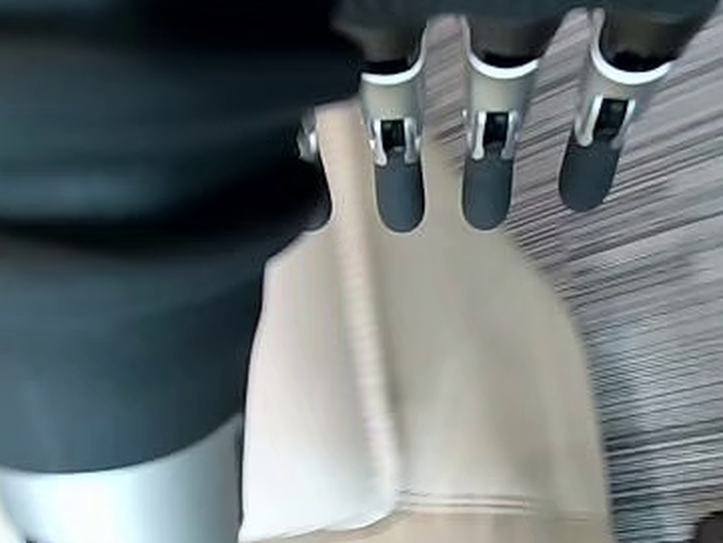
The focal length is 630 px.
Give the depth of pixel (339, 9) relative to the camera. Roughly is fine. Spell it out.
Sixty-four millimetres.
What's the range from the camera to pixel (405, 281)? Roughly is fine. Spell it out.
Three hundred five millimetres.
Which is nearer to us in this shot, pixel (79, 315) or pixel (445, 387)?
Pixel (79, 315).
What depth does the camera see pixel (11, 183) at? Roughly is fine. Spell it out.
Fifty-one millimetres.
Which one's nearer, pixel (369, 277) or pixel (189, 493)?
Pixel (189, 493).
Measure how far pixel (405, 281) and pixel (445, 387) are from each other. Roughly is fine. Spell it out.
Fifty-seven millimetres.
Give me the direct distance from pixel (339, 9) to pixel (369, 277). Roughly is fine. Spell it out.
Two hundred eighteen millimetres.
